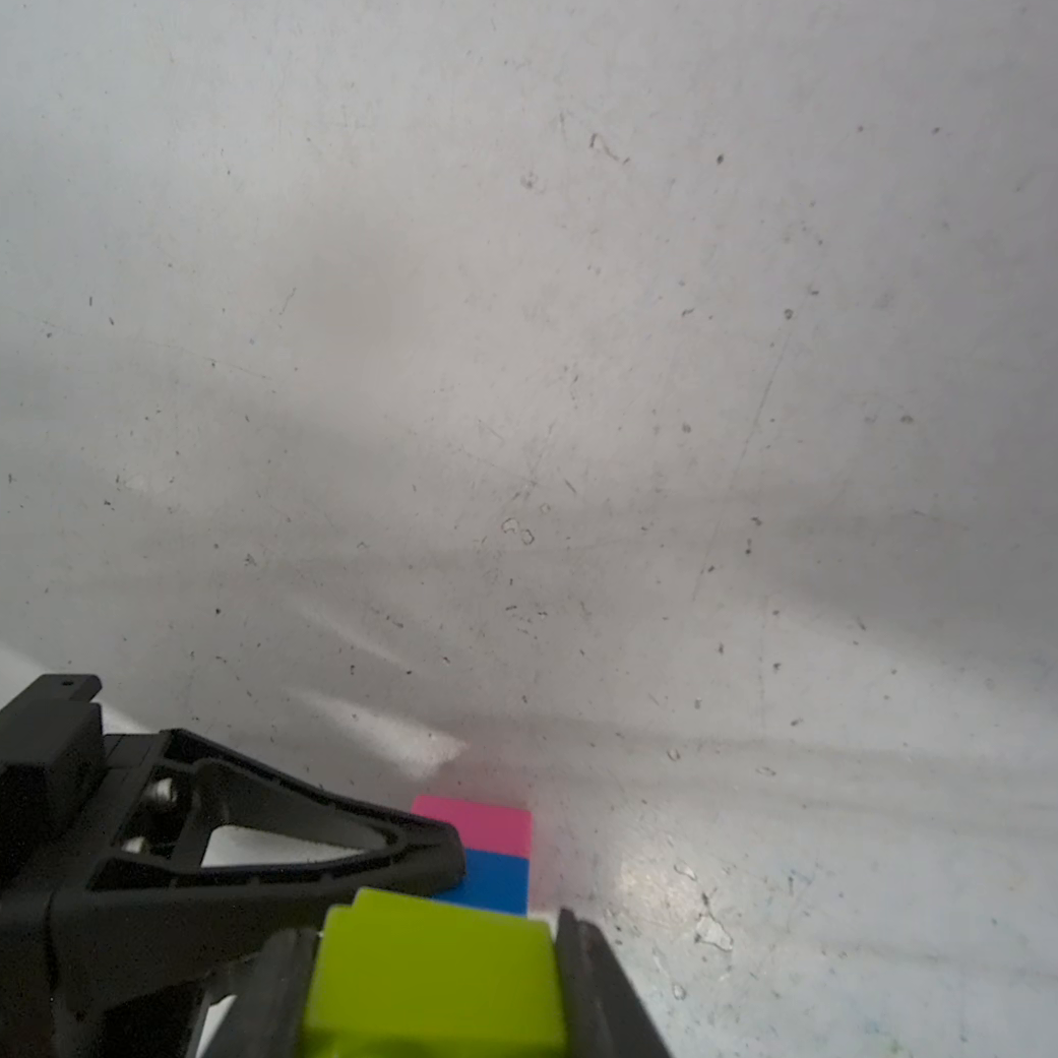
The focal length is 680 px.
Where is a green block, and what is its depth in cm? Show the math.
Pixel: (432, 1033)
Endpoints: (304, 1038), (565, 1038)
Apparent size = 565 - 304 = 261 px
Real size ≈ 2.8 cm
Depth = focal length * real size / apparent size = 680 * 2.8 / 261 = 7.3 cm
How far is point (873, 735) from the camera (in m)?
0.151
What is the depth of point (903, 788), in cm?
15.0
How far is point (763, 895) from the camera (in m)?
0.164
